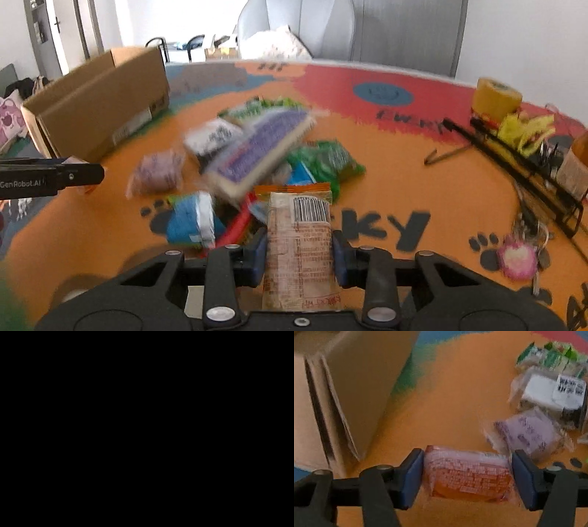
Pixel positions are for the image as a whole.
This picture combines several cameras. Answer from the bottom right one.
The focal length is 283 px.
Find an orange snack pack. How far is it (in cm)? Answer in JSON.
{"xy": [469, 476], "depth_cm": 13.5}
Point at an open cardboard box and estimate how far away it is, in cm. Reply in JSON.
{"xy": [294, 369], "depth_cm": 11.5}
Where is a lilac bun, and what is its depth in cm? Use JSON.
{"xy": [525, 432], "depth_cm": 21.3}
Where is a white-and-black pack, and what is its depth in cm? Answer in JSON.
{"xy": [552, 390], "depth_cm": 25.9}
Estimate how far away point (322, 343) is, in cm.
29.9
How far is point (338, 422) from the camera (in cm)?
14.6
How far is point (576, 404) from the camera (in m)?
0.24
